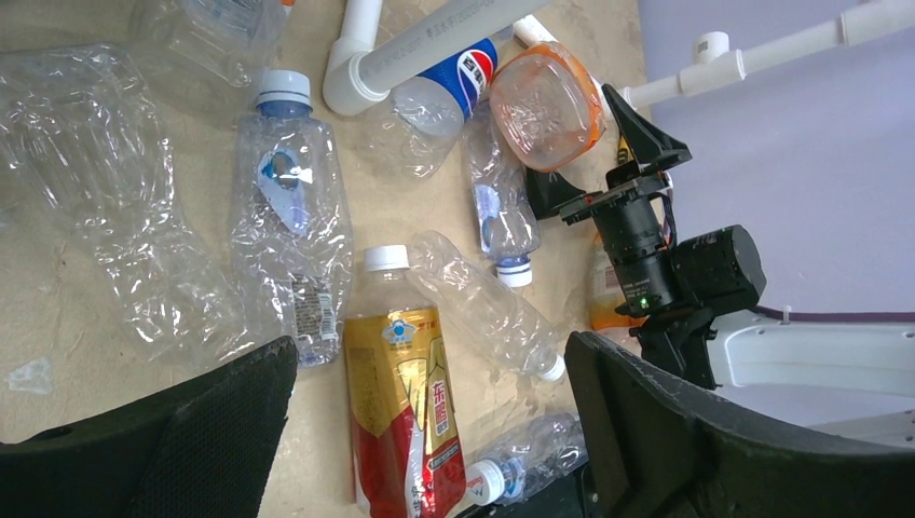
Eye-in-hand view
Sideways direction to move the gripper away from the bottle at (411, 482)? right
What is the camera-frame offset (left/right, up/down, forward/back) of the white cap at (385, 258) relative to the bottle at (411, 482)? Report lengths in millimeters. left by 20mm, up by 140mm, forward by 23mm
